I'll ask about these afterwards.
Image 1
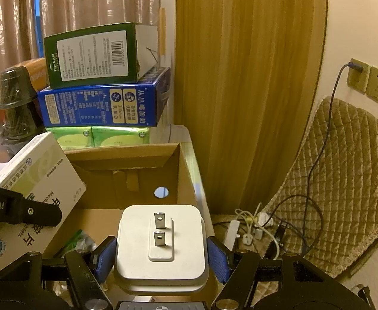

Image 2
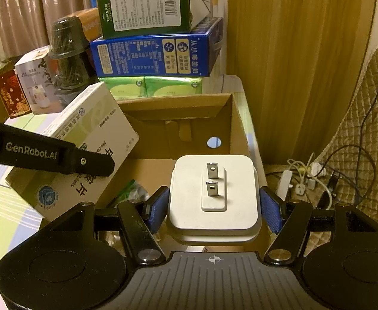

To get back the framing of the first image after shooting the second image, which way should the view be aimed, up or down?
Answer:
up
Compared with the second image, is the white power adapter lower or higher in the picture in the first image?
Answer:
lower
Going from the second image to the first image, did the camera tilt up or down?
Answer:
up
